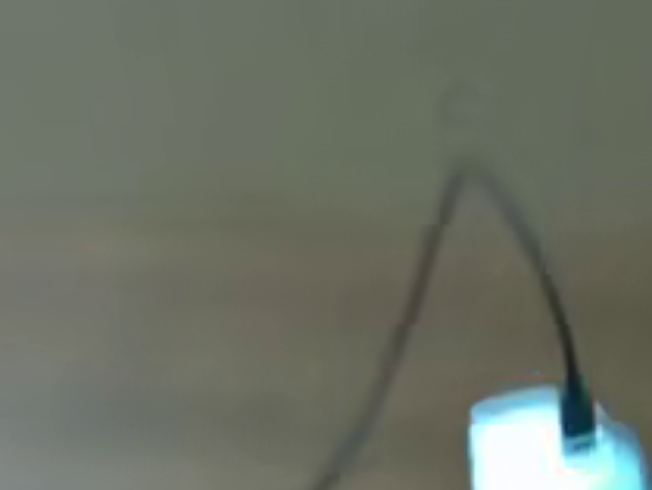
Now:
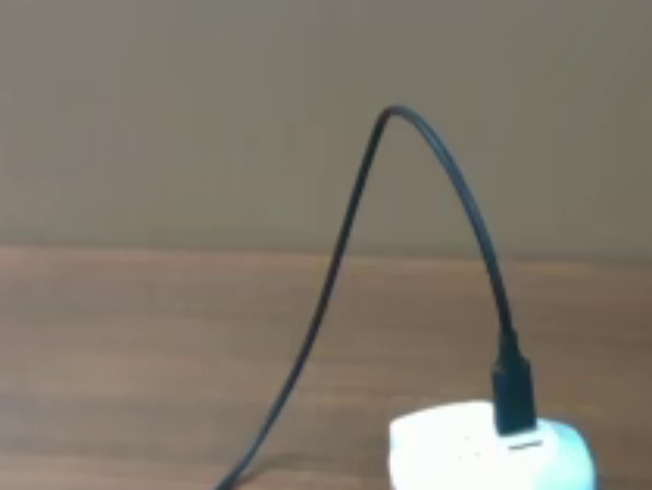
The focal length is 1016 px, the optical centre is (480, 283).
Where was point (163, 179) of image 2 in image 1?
[246, 166]
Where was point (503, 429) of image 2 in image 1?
[569, 450]
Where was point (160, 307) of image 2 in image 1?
[252, 292]
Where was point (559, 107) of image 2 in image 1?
[613, 102]
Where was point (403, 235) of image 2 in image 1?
[468, 216]
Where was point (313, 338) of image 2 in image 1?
[392, 326]
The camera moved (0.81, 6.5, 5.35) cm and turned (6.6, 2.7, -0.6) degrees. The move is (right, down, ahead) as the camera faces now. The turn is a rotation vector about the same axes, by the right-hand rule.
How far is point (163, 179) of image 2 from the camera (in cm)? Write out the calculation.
Match in image 1: (246, 166)
Lens distortion: small
Without the rotation = (246, 166) rotated by (-6.6, -2.7, 0.6) degrees = (197, 280)
Disparity in y = 280 - 179 = 101 px
Pixels from centre = 280 - 283 = -3 px
Depth = (focal length × move down - pixels from centre × move ahead) / disparity = (1016 × 6.5 - (-3) × 5.35) / 101 = (6604 - (-16.05)) / 101 = 6620.05 / 101 = 65.5 cm
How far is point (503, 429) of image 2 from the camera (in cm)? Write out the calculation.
Match in image 1: (569, 450)
Lens distortion: small
Without the rotation = (569, 450) rotated by (-6.6, -2.7, 0.6) degrees = (520, 573)
Disparity in y = 573 - 429 = 144 px
Pixels from centre = 573 - 283 = 290 px
Depth = (focal length × move down - pixels from centre × move ahead) / disparity = (1016 × 6.5 - 290 × 5.35) / 144 = (6604 - 1551.5) / 144 = 5052.5 / 144 = 35.1 cm
